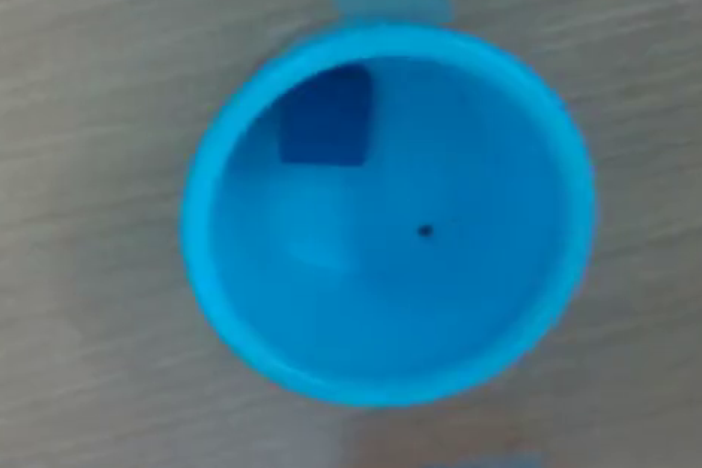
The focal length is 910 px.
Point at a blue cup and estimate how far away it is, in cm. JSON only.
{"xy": [386, 213], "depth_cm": 29.5}
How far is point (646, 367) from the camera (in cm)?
31.6
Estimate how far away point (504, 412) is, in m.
0.324
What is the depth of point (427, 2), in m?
0.275
